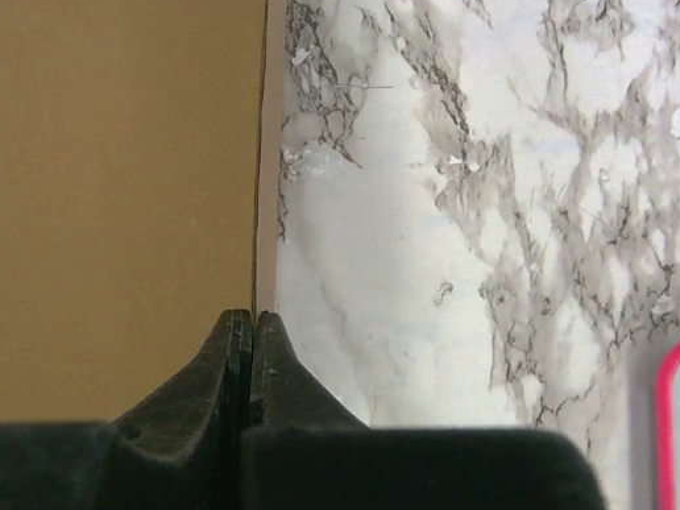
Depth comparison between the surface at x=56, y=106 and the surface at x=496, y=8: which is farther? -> surface at x=496, y=8
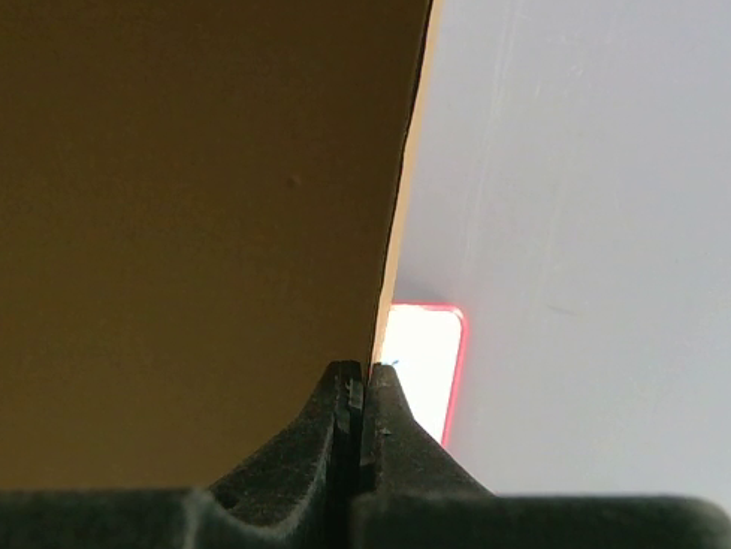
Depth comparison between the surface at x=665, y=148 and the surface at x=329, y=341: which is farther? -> surface at x=665, y=148
